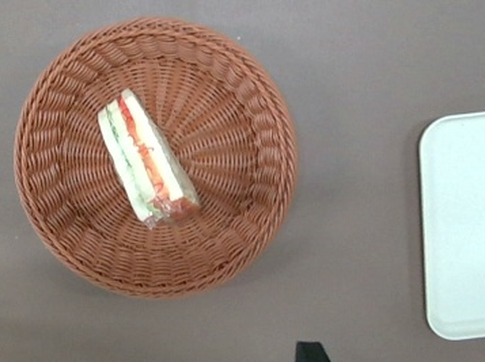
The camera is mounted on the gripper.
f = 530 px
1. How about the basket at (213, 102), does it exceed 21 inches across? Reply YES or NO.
NO
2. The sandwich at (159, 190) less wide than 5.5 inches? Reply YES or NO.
YES
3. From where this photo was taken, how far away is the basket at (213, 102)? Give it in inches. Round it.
23
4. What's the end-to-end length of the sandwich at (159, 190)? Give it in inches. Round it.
5
